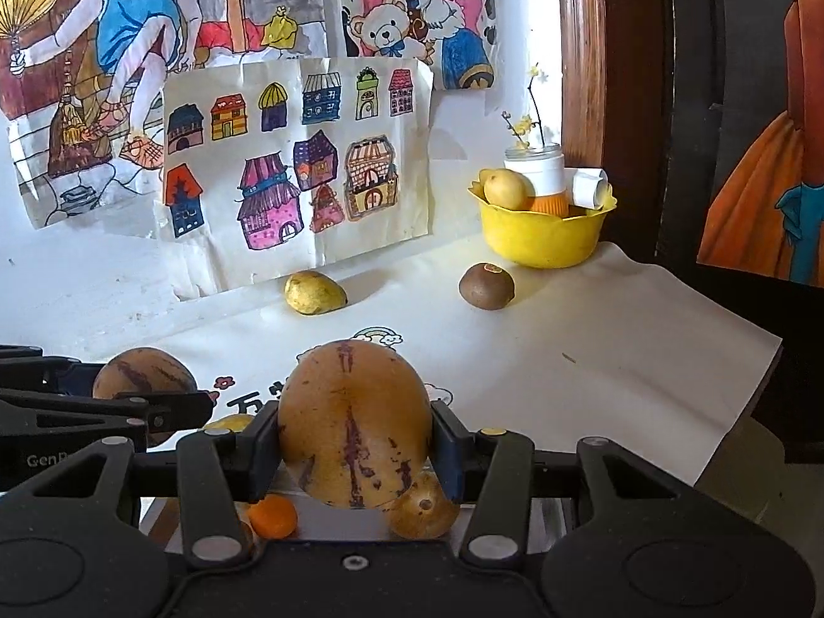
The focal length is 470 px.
The estimated length of the yellow fruit near column 310, row 292 is 71 millimetres.
The camera sees the paper near column 295, row 164 at a depth of 536 millimetres.
The breadth of the pale round fruit near column 355, row 406 is about 39 millimetres.
Side to side, the width of the yellow fruit near column 310, row 292 is about 50 millimetres.
Along the camera's viewing axis, the yellow fruit near column 310, row 292 is 540 millimetres out.
Of the yellow bowl near column 531, row 238 and the pale round fruit near column 355, row 406, the lower depth value goes to the pale round fruit.
